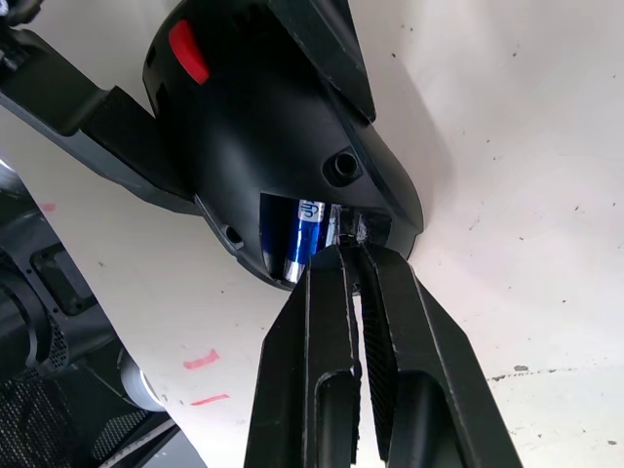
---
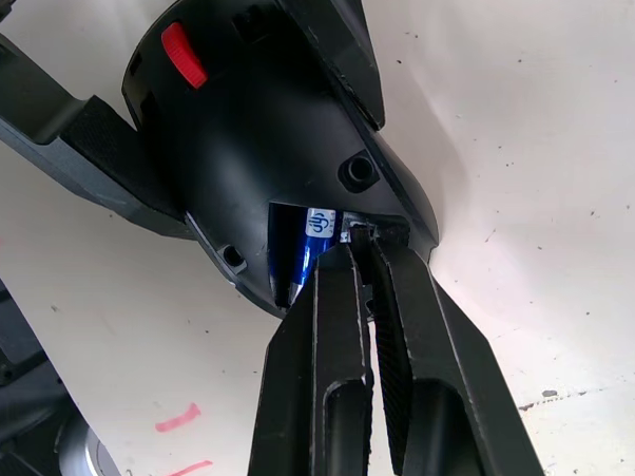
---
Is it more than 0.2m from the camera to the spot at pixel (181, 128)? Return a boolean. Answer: False
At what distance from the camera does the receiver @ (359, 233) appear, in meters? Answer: Approximately 0.103m.
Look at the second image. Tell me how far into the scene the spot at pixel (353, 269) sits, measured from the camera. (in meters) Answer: Approximately 0.087m.
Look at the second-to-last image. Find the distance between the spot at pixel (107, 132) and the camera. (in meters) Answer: Approximately 0.102m.
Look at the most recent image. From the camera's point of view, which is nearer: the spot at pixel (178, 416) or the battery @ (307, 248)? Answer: The battery @ (307, 248).
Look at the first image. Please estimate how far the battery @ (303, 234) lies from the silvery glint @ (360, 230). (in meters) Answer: Approximately 0.017m.
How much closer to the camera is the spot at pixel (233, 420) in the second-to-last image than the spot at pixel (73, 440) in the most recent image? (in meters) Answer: 0.127m.
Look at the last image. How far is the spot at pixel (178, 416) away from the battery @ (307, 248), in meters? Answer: Approximately 0.094m.
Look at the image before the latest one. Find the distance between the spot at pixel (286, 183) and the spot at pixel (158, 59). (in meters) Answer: Approximately 0.058m.
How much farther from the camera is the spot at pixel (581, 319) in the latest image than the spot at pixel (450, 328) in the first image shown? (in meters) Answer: 0.054m.
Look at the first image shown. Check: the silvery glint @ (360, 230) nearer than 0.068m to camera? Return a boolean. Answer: False
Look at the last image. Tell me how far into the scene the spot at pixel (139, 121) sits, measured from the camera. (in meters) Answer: Approximately 0.118m.
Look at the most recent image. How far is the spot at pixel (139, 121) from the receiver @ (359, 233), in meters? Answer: Approximately 0.071m.
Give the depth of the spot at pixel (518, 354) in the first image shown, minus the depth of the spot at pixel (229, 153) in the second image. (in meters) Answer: 0.022m.
